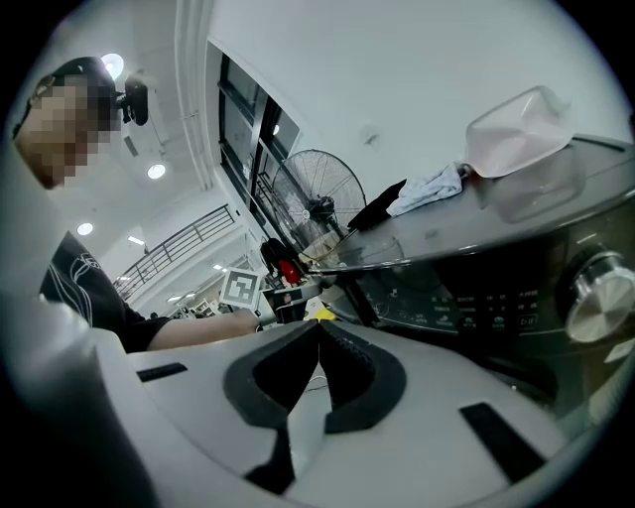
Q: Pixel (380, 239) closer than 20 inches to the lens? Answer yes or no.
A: Yes
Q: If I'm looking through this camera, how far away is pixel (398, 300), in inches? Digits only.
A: 6.5
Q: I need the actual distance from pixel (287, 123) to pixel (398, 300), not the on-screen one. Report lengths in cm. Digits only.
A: 229.0
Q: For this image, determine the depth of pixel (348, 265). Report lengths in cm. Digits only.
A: 23.3
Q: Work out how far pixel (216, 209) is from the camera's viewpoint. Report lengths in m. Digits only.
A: 4.510
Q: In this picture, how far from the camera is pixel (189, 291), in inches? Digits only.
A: 161.2
